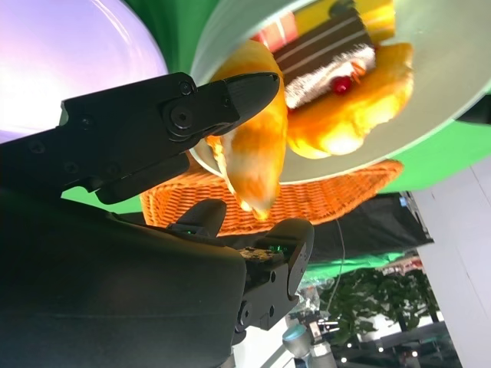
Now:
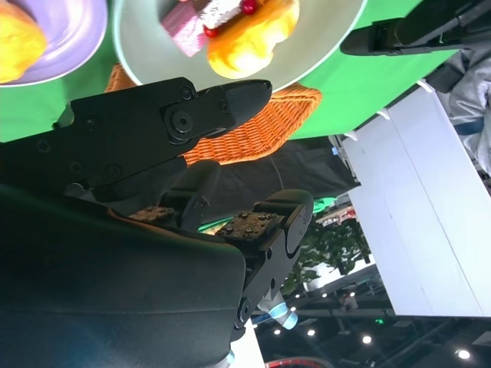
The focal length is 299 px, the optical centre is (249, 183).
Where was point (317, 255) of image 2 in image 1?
[374, 305]
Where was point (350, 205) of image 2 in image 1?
[417, 255]
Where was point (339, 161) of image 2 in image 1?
[408, 213]
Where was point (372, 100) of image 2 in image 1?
[457, 159]
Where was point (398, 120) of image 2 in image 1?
[478, 165]
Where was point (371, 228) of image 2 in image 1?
[441, 285]
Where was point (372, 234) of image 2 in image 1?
[442, 291]
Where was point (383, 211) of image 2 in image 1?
[457, 267]
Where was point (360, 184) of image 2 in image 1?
[432, 241]
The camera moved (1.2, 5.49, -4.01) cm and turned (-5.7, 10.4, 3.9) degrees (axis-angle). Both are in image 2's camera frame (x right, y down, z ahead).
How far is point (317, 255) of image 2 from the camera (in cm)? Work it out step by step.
Same point in image 1: (374, 305)
Lens distortion: small
Corrected for the turn = (374, 305) rotated by (5.7, -10.4, -3.9) degrees = (317, 260)
Disparity in y = 260 - 255 = 5 px, too small to triangulate
Depth ≈ 402.1 cm
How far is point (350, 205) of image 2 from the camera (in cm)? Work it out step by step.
Same point in image 1: (417, 255)
Lens distortion: small
Corrected for the turn = (417, 255) rotated by (5.7, -10.4, -3.9) degrees = (353, 211)
Disparity in y = 211 - 205 = 6 px, too small to triangulate
Depth ≈ 291.2 cm
